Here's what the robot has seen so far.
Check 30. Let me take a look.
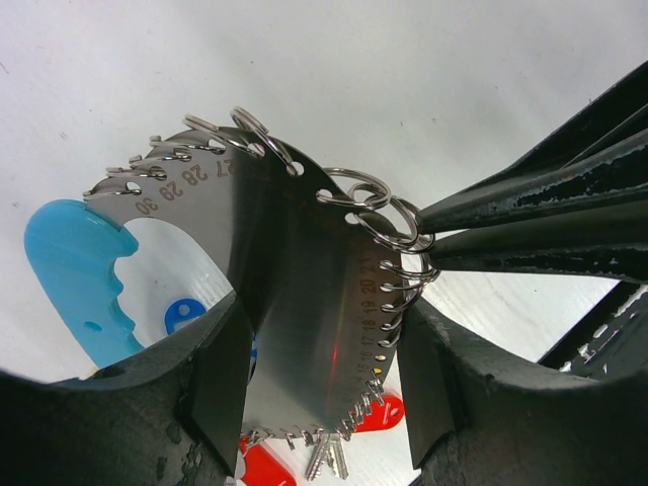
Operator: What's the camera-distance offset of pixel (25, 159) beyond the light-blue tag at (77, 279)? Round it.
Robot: roughly 0.08 m
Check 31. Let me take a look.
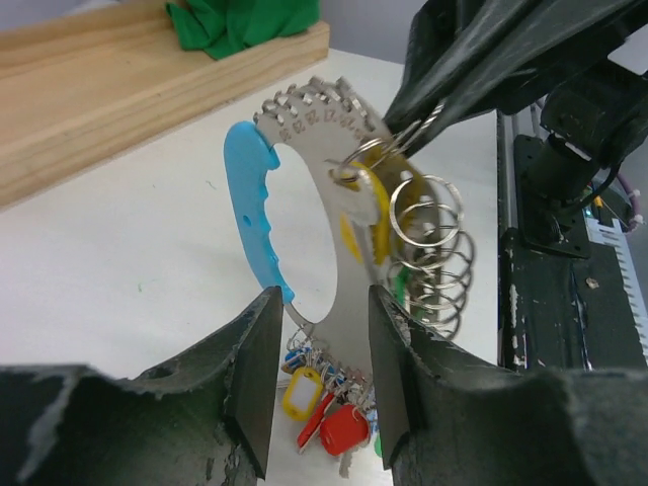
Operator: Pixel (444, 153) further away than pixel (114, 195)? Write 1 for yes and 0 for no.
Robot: 1
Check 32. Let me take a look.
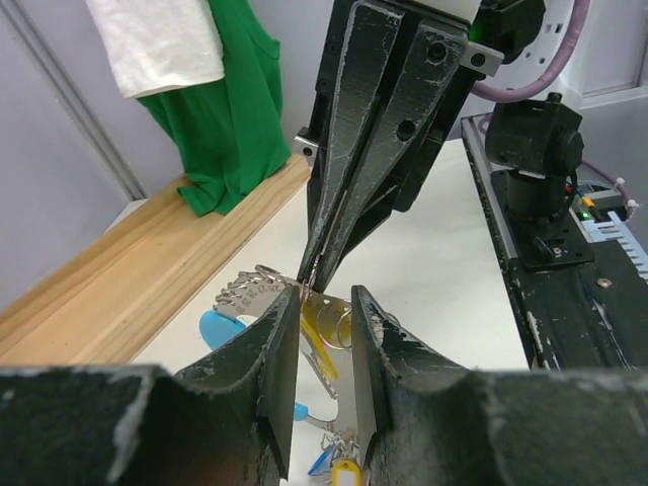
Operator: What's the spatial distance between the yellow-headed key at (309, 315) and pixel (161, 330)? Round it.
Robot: roughly 0.40 m
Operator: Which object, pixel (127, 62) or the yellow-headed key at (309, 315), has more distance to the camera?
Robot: pixel (127, 62)
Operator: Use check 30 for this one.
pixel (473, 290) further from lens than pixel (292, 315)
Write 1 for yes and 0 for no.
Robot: 1
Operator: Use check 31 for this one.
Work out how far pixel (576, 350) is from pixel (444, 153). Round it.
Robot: roughly 0.27 m
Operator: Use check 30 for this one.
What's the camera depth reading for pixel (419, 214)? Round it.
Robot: roughly 0.10 m
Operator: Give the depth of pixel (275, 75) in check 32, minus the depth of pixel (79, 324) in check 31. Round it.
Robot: 0.29 m
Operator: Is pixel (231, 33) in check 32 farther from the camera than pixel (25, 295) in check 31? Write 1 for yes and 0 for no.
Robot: 1
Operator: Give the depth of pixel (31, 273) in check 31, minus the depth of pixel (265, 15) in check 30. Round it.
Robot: 0.11 m
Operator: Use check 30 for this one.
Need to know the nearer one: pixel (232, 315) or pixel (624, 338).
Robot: pixel (232, 315)
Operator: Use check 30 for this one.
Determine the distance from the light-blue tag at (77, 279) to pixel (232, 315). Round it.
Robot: roughly 0.05 m
